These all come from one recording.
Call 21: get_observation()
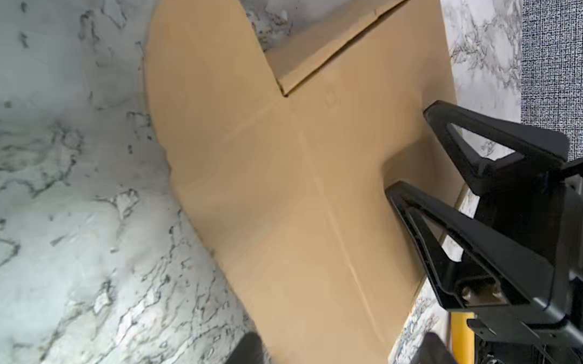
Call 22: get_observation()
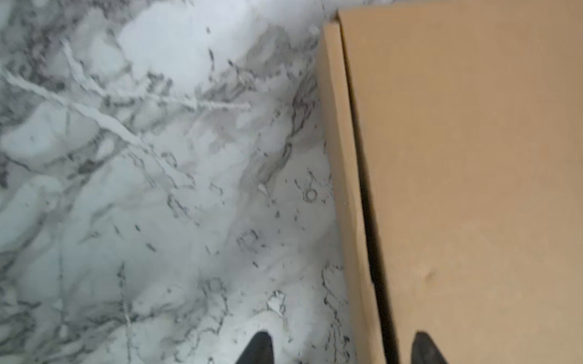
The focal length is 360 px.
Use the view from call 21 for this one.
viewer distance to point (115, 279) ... 147 millimeters
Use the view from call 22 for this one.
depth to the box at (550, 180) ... 111 millimeters
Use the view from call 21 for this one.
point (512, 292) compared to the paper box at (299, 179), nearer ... the paper box at (299, 179)
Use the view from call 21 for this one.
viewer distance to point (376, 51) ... 167 millimeters
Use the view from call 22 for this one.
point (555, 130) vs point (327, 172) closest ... point (555, 130)
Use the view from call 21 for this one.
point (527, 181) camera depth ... 204 millimeters
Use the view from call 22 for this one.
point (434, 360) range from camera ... 82 millimeters
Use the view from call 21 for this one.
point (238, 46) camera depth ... 114 millimeters
